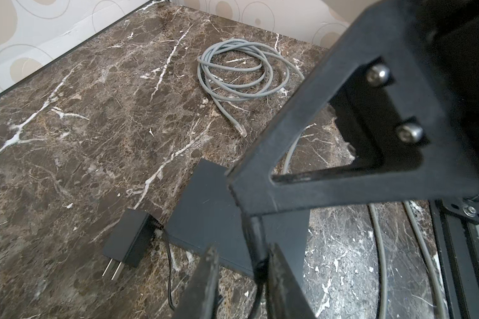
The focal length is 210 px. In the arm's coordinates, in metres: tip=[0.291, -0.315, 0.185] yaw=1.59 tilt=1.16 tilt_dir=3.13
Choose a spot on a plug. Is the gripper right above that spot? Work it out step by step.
Plug: pixel (259, 267)
Where the gripper would land: (240, 256)
Error right in the image ≈ 0.007 m
Error up in the image ≈ -0.005 m
Image right, in the arm's axes = (cos(yaw), sin(yaw)) = (cos(1.59), sin(1.59)) = (-0.019, 1.000)
Image up, in the arm's axes = (-sin(yaw), cos(yaw)) = (-1.000, -0.019)
Move = error right × image right + error up × image up = 0.007 × (-0.019, 1.000) + (-0.005) × (-1.000, -0.019) = (0.005, 0.007) m
Target = tip + move = (0.291, -0.315) + (0.005, 0.007) = (0.296, -0.308) m
Distance to move = √(0.005² + 0.007²) = 0.009 m
Lined up (within 0.02 m)? 0.009 < 0.02, so yes
